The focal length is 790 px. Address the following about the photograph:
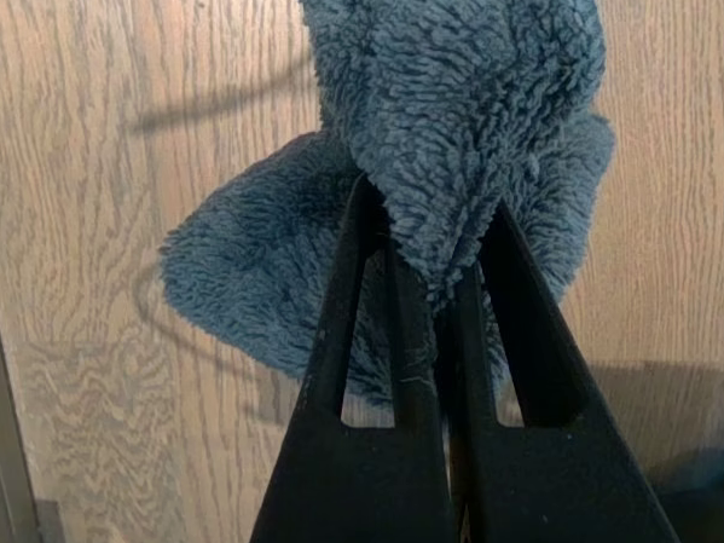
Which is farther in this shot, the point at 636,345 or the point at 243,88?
the point at 636,345

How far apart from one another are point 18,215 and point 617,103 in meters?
0.381

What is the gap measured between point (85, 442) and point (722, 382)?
1.506 ft

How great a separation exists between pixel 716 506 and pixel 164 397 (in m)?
0.376

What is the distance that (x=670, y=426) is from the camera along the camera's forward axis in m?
0.572

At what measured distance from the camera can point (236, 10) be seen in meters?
0.444

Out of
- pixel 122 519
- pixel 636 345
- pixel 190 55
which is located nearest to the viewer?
pixel 190 55

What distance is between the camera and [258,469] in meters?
0.600

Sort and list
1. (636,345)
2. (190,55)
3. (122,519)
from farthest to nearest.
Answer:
(122,519) → (636,345) → (190,55)

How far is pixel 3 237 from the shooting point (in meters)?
0.512

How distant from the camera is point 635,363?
21.62 inches

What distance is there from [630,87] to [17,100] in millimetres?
367

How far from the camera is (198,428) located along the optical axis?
0.582 m

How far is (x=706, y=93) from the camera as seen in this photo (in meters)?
0.462

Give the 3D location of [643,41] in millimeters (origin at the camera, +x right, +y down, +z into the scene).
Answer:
(162, -133, 449)

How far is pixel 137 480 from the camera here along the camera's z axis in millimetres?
605

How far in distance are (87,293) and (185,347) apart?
7.5cm

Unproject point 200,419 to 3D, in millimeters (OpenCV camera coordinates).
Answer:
(-117, 106, 578)

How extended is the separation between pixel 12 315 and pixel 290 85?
253mm

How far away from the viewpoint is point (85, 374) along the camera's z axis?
56.2cm

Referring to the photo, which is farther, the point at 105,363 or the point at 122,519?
the point at 122,519

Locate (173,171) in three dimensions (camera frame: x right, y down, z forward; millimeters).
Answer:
(-118, -63, 490)
